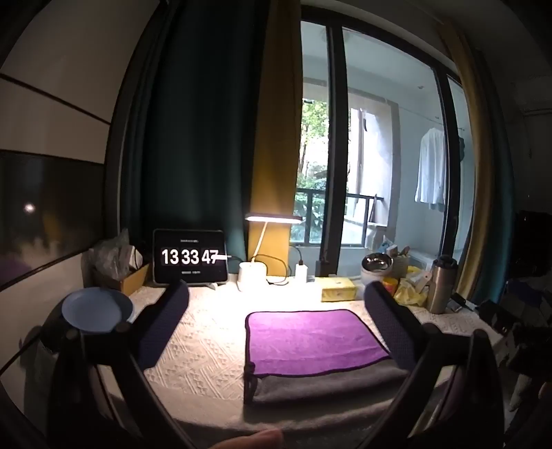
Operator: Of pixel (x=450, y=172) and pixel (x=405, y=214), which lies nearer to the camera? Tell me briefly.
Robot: Pixel (x=450, y=172) is the nearer one.
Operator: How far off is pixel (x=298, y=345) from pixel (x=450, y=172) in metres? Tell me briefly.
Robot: Estimated: 1.27 metres.
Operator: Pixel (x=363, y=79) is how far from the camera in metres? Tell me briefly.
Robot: About 1.99 metres.
